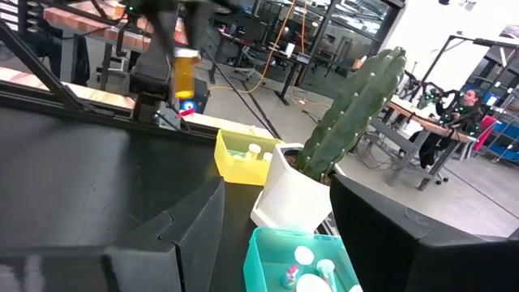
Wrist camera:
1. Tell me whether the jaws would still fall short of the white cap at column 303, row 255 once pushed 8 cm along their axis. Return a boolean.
true
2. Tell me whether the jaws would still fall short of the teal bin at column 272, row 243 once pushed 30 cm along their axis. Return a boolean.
false
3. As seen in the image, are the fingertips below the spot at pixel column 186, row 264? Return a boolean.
false
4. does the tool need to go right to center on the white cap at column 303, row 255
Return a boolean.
true
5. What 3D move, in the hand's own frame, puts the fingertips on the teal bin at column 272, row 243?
right by 1.1 cm, down by 21.8 cm, forward by 21.7 cm
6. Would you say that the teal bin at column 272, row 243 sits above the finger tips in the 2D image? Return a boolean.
false
